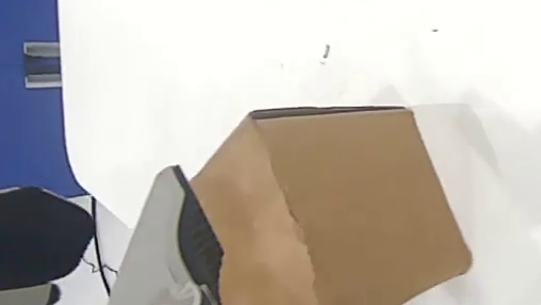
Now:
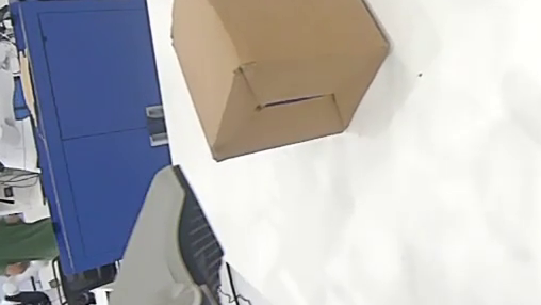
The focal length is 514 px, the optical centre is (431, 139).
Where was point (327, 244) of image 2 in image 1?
hidden
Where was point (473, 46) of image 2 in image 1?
out of view
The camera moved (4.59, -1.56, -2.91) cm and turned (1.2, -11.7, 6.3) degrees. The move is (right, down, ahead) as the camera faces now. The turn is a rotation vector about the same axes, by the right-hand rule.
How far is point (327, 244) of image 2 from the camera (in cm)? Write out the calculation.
In image 1: hidden, so can't triangulate
Estimated depth: about 36.1 cm
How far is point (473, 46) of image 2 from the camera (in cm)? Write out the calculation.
In image 1: out of view, so can't triangulate
Estimated depth: about 22.1 cm
